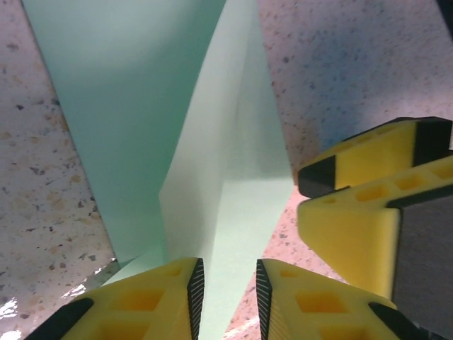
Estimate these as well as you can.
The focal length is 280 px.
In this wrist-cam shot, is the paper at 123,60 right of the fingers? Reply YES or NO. NO
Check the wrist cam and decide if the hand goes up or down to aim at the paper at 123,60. up
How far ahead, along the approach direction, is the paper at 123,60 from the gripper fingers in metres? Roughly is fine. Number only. 0.04
